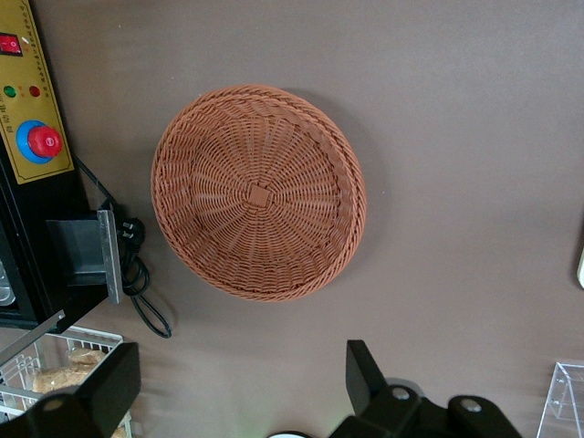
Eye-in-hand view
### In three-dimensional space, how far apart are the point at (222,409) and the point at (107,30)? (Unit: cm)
They're about 67.3 cm apart.

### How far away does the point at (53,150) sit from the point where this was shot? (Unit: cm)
About 49.4 cm.

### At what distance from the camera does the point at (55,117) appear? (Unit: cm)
The point at (55,117) sits about 51.0 cm away.

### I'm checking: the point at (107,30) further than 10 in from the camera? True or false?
true

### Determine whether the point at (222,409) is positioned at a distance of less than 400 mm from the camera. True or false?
false

